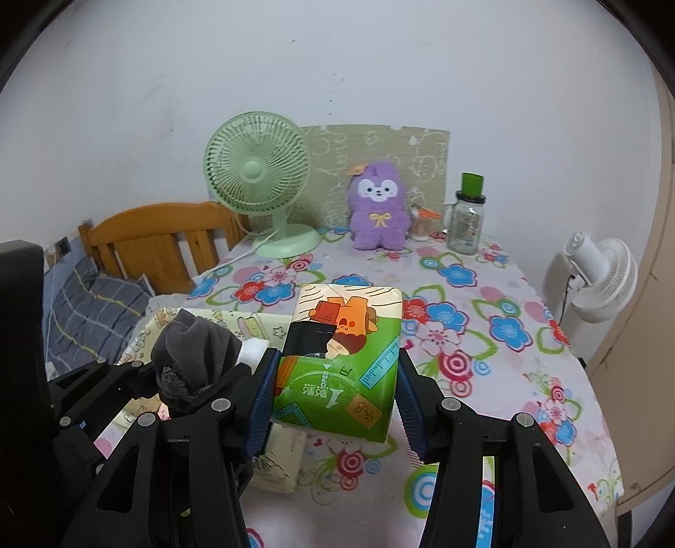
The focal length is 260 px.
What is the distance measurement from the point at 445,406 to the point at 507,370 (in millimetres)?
296

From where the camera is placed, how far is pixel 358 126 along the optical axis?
550mm

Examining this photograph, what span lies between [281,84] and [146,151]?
506 millimetres

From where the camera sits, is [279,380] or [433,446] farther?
[279,380]

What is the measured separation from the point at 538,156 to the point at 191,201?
105.0 cm

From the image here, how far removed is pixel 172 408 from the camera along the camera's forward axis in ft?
0.362

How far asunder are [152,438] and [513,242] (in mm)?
866

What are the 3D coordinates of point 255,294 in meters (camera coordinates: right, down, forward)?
(-0.145, 0.009, 0.462)

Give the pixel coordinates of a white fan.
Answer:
[599,270]

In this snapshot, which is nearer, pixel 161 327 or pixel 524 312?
pixel 161 327

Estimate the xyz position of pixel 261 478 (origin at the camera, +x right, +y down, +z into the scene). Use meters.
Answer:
(-0.055, 0.143, 0.152)

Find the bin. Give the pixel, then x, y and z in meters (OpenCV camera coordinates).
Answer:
(236, 325), at (-0.106, 0.039, 0.264)

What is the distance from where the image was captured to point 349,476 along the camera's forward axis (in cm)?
20.1

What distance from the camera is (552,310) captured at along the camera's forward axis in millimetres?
752

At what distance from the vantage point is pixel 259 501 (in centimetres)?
17.6

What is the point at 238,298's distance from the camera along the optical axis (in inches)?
17.74

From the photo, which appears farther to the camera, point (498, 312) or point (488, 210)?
point (488, 210)

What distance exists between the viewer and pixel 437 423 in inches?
2.75

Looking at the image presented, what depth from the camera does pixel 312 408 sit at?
9.6cm

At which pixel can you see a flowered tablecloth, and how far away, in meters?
(485, 321), 0.366 meters
